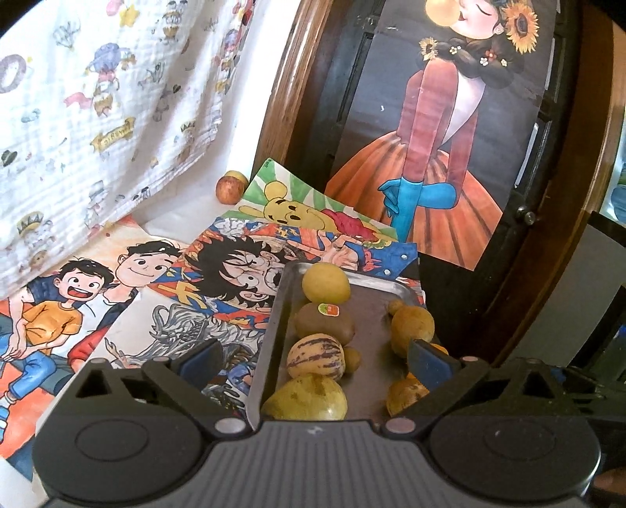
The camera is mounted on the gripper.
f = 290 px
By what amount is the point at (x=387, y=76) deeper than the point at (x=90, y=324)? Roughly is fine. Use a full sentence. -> The front-to-back separation from the point at (x=90, y=324) back to the point at (x=387, y=76) is 48 cm.
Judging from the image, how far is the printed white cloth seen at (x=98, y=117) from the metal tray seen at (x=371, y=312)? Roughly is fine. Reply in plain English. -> Straight-line distance, the printed white cloth seen at (x=98, y=117) to the metal tray seen at (x=371, y=312): 42 cm.
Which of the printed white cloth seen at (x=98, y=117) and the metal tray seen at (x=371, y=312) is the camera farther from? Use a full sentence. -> Of the pair the printed white cloth seen at (x=98, y=117) and the metal tray seen at (x=371, y=312), the one farther out is the metal tray.
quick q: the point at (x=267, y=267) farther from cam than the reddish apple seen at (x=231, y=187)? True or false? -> false
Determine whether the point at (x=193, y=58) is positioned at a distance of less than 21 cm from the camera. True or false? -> false
